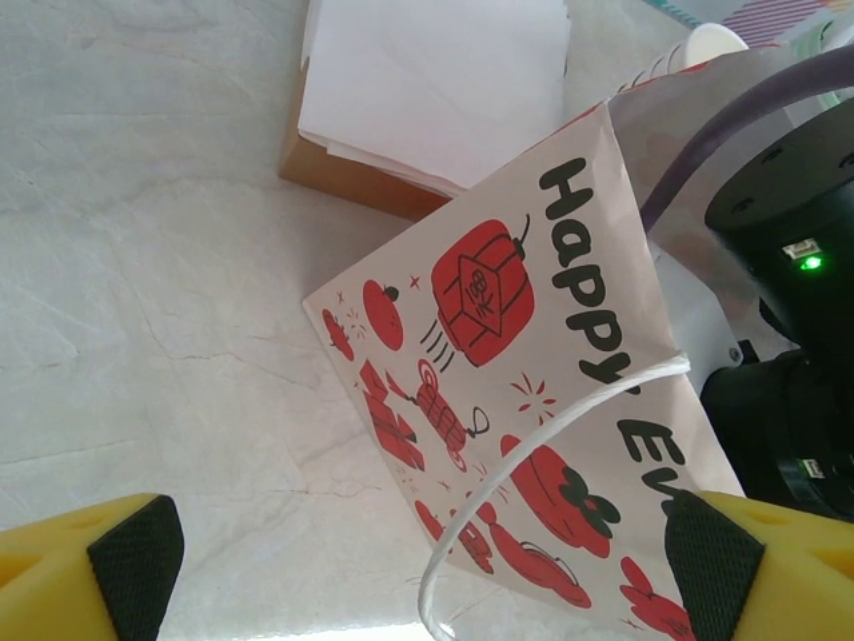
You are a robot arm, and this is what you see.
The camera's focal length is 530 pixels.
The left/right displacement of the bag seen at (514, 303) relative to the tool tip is 1.3 in to the right.
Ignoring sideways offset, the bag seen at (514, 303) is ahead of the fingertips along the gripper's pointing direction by 3.8 in.
